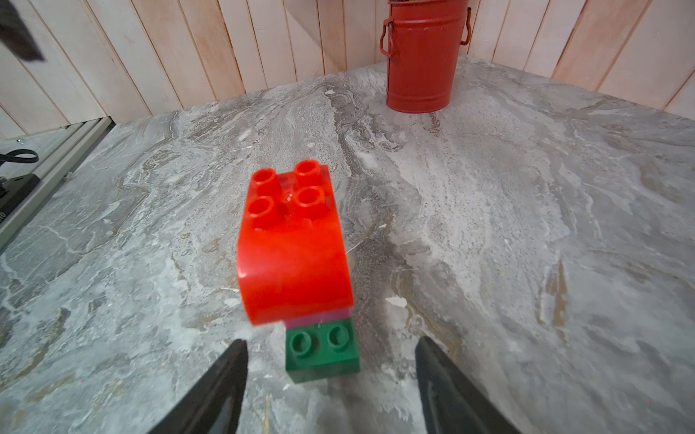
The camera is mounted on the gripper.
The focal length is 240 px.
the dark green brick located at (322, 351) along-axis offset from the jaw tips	0.7 centimetres
